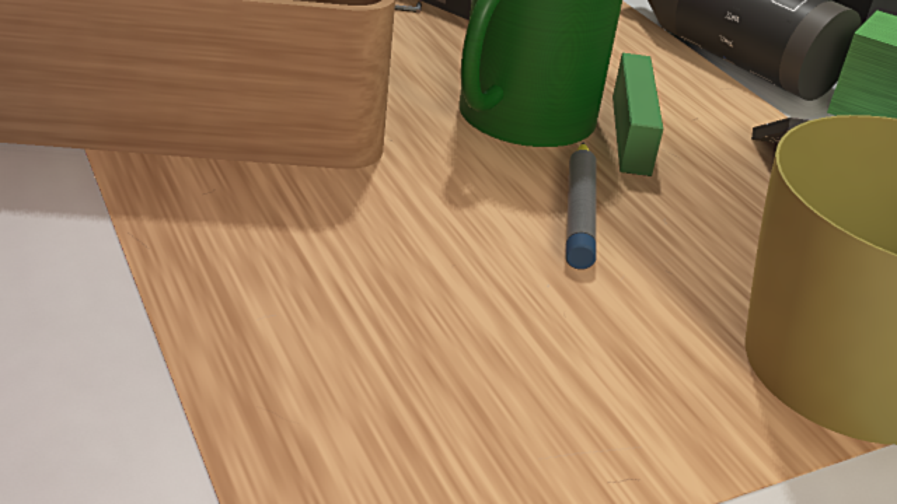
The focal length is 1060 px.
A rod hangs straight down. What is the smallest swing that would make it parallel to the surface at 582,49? 0°.
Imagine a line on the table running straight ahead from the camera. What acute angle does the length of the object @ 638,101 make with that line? 1°.
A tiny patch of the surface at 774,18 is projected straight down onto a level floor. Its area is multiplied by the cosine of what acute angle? 55°.
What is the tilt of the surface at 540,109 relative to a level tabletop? 90°.
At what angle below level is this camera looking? 35°.
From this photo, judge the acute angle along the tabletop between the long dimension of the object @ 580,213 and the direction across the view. 83°.
